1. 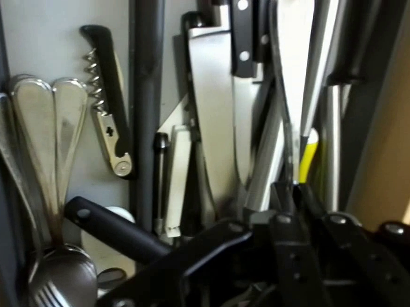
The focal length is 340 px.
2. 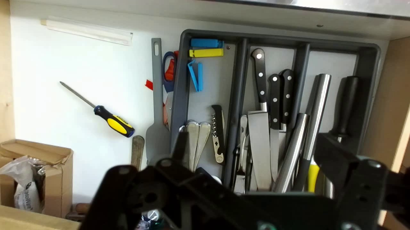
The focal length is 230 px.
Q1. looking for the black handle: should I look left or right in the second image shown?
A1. right

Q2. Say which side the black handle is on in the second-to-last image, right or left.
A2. left

